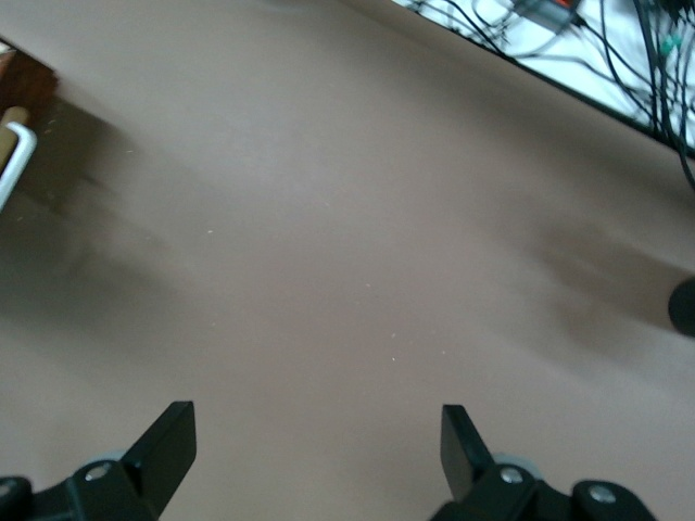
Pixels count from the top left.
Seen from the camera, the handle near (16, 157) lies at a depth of 53.1 centimetres.
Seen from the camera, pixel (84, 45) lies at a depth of 68.8 centimetres.
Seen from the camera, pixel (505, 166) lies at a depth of 64.9 centimetres.
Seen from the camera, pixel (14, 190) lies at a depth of 69.1 centimetres.
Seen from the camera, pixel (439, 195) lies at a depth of 65.4 centimetres.
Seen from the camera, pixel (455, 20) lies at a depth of 65.0 centimetres.
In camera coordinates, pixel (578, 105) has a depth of 64.4 centimetres.
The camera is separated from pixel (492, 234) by 64.8 centimetres.
